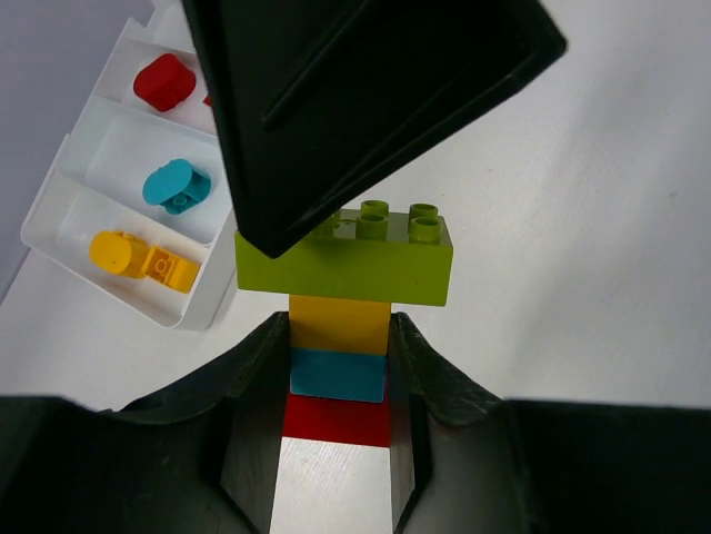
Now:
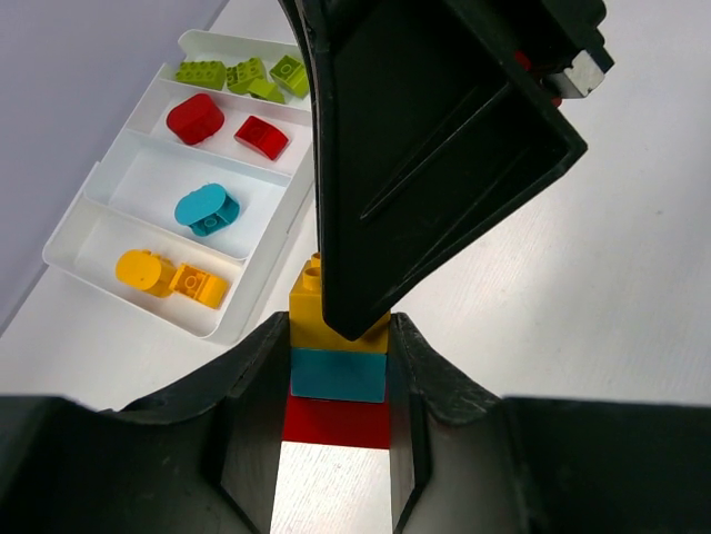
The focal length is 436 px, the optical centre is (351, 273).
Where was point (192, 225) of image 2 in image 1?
[162, 204]
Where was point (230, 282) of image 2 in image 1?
[199, 265]
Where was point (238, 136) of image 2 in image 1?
[206, 103]
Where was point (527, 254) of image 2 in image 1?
[514, 241]
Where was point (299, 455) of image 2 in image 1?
hidden
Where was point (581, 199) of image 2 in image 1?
[583, 176]
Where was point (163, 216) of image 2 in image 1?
[134, 194]
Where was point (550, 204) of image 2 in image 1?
[545, 181]
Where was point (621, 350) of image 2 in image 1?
[614, 357]
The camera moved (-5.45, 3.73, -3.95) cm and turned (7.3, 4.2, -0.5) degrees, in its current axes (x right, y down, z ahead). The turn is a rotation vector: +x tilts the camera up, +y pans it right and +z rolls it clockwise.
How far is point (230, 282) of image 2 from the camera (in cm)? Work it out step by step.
In image 1: (199, 265)
Lens distortion: small
Corrected for the turn = (199, 265) rotated by (-7.3, -4.2, 0.5) degrees = (161, 320)
Disparity in x = 161 - 230 = -69 px
Pixels from centre = 161 - 351 = -190 px
Depth = (focal length * move right - pixels from centre * move ahead) / disparity = (436 * (-5.45) - (-190) * (-3.95)) / (-69) = (-2376.2 - 750.5) / (-69) = -3126.7 / (-69) = 45.3 cm
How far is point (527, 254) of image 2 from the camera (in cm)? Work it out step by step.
In image 1: (514, 241)
Lens distortion: small
Corrected for the turn = (514, 241) rotated by (-7.3, -4.2, 0.5) degrees = (478, 298)
Disparity in x = 478 - 527 = -49 px
Pixels from centre = 478 - 351 = 127 px
Depth = (focal length * move right - pixels from centre * move ahead) / disparity = (436 * (-5.45) - 127 * (-3.95)) / (-49) = (-2376.2 - (-501.65)) / (-49) = -1874.55 / (-49) = 38.3 cm
